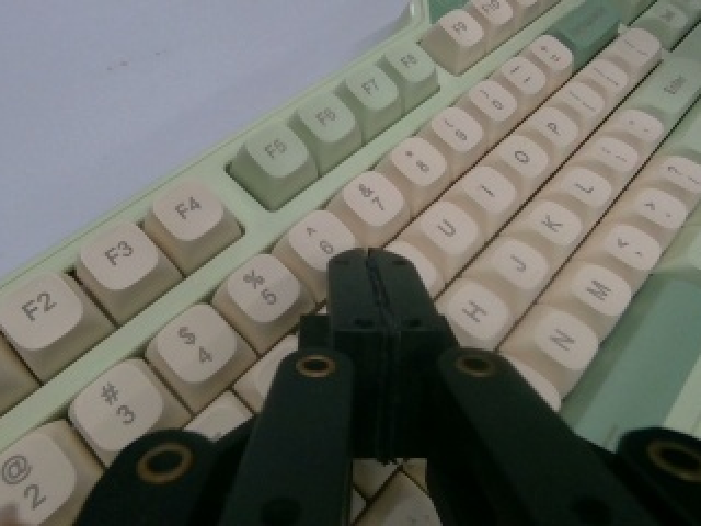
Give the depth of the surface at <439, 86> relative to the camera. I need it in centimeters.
16.1 cm or so.
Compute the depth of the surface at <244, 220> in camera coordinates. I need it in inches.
Maybe 4.8 in.
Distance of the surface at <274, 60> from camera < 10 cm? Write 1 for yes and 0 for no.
0
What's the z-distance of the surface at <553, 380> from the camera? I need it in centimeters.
Its depth is about 10.9 cm.
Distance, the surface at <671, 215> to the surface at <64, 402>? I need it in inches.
They're about 6.4 in apart.
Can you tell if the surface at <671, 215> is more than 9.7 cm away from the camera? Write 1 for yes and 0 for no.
1
